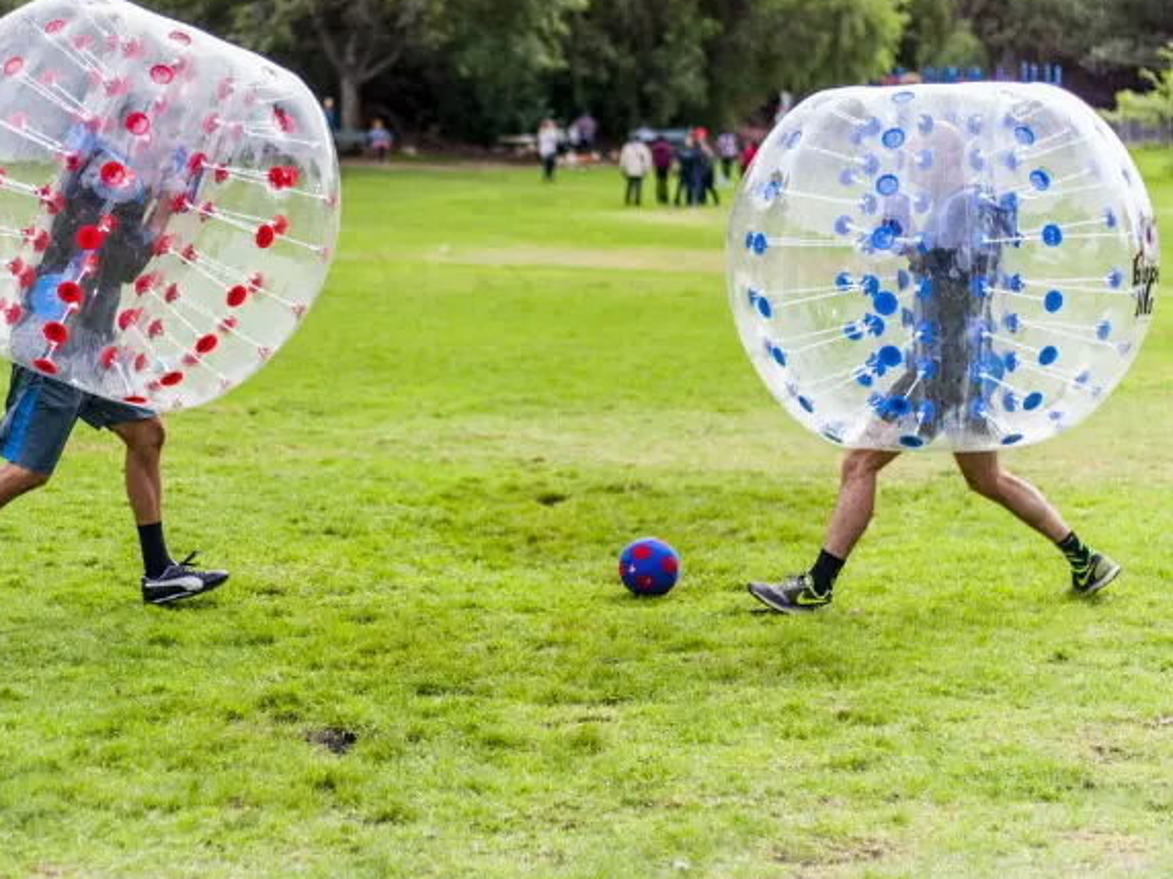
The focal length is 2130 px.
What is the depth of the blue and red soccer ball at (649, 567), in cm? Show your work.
Opposite edges: (618, 567), (680, 567)
True size: about 26.5 cm
Apparent size = 680 - 618 = 62 px
Depth = focal length * true size / apparent size = 2130 * 26.5 / 62 = 910.4 cm
